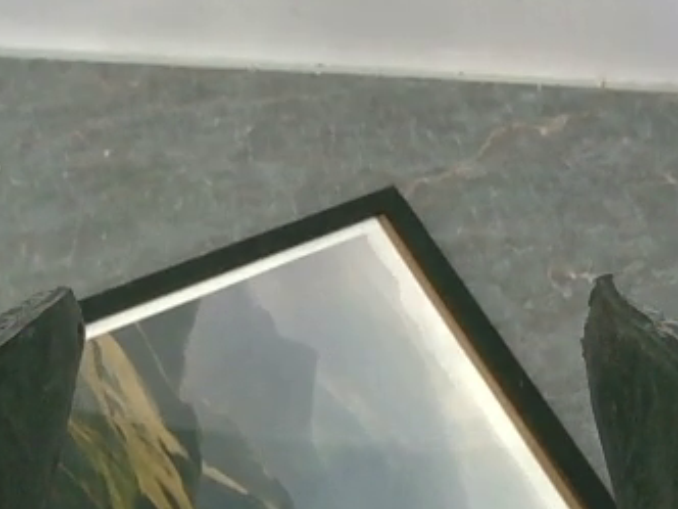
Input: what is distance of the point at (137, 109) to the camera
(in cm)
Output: approx. 82.1 cm
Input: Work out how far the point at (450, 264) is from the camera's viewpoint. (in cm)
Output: approx. 70.2 cm
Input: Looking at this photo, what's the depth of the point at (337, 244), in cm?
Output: approx. 71.6 cm
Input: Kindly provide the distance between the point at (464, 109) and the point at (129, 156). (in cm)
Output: approx. 30.8 cm
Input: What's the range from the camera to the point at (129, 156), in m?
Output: approx. 0.783 m
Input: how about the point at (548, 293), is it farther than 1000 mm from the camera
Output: nope
